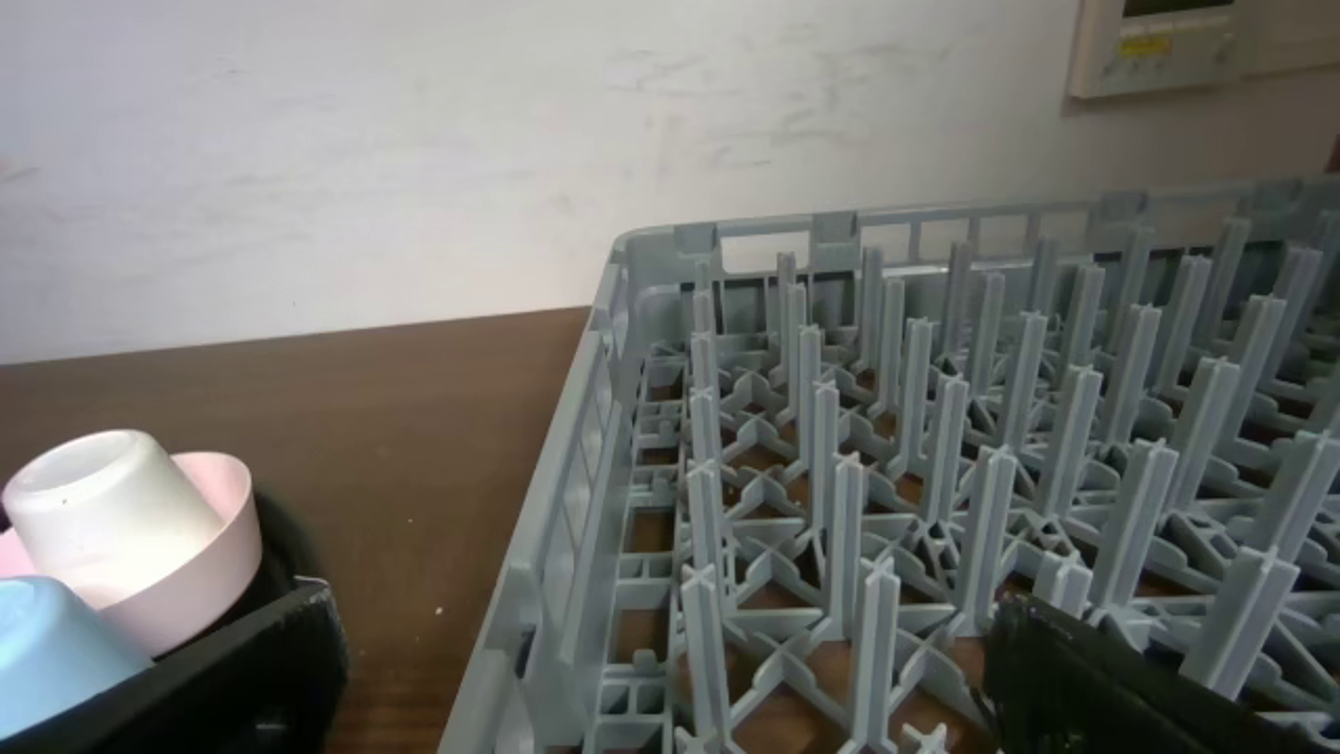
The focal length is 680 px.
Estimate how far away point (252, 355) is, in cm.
61.9
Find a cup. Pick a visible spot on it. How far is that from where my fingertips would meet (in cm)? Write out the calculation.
Where the fingertips would meet: pixel (662, 624), depth ≈ 9.5 cm
Cup: pixel (114, 520), depth ≈ 29.7 cm
Ahead = object depth - fingertip depth = 29.7 - 9.5 = 20.2 cm
Right of the fingertips ≈ -24.2 cm
Down from the fingertips ≈ 3.0 cm
Straight-line distance = √(ahead² + right² + down²) = √(20.2² + (-24.2)² + 3.0²) = 31.7 cm
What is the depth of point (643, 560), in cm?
31.4
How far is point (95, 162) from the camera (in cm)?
56.7
